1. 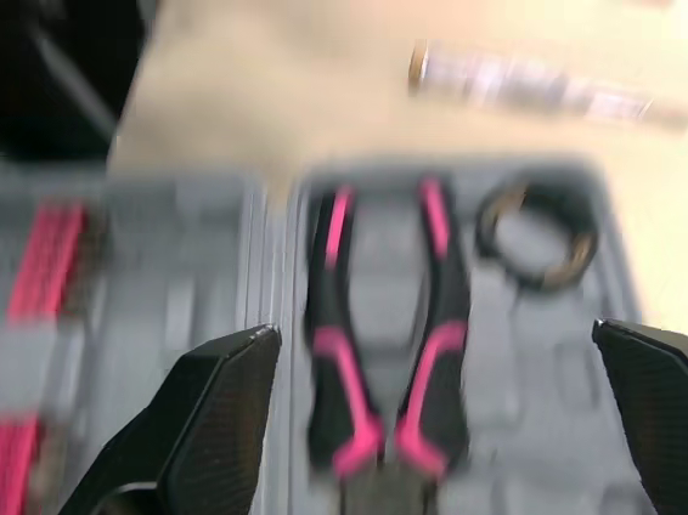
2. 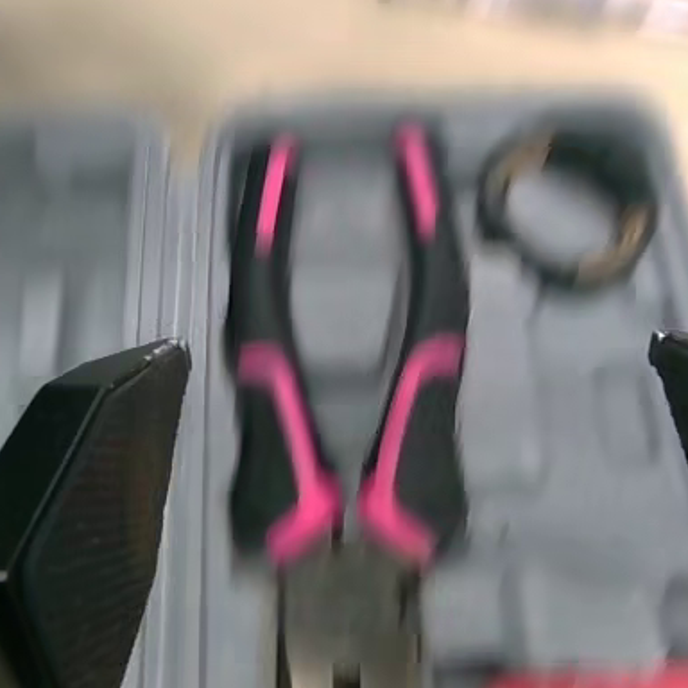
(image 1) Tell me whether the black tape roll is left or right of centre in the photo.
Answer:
right
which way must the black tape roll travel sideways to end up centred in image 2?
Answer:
left
